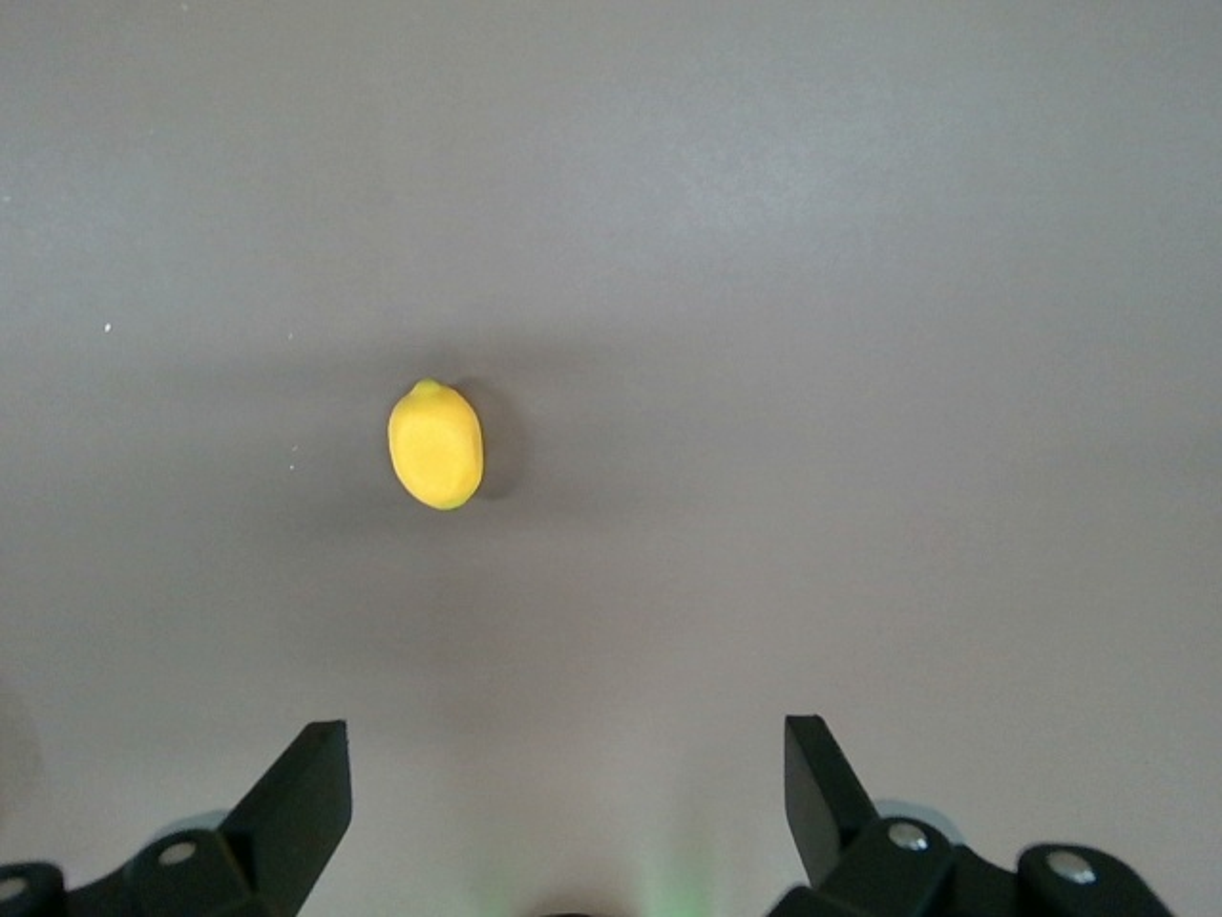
Give me a length estimate for the lemon.
A. 0.09 meters
B. 0.04 meters
C. 0.02 meters
A

distance camera the lemon
A. 1.12 meters
B. 0.75 meters
C. 1.68 meters
D. 0.50 meters
D

For my lab report, what is the width of the lemon?
A. 0.06 meters
B. 0.03 meters
A

